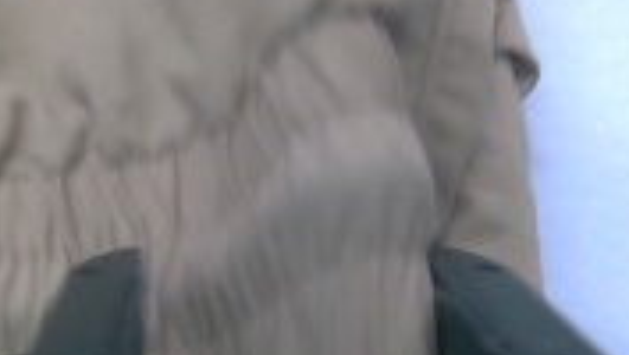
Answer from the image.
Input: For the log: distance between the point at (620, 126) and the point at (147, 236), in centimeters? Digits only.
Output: 12.2
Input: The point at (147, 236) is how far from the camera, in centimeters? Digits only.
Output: 11.9
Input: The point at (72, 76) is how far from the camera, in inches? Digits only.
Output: 5.9
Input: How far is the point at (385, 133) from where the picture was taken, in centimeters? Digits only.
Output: 9.7
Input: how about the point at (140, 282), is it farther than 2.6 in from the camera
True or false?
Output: true
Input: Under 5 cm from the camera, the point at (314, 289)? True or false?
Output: false
